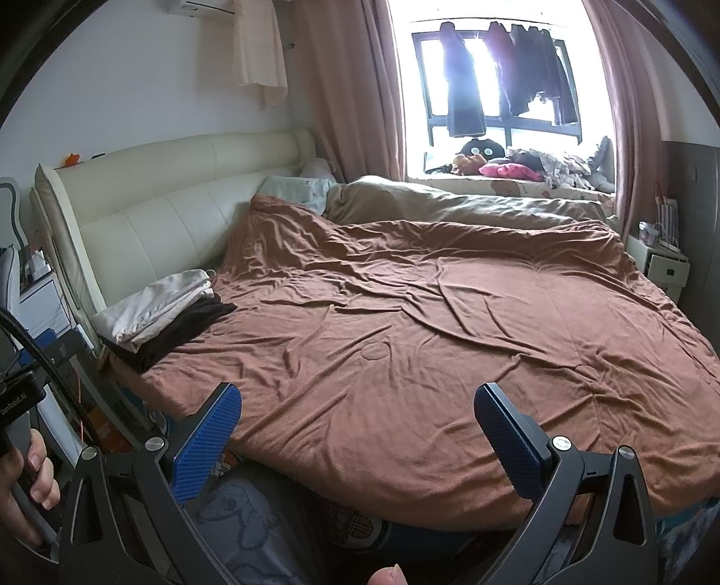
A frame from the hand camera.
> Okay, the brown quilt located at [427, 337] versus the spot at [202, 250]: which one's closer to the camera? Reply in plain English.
Between the brown quilt located at [427, 337] and the spot at [202, 250], the lens is nearest to the brown quilt located at [427, 337].
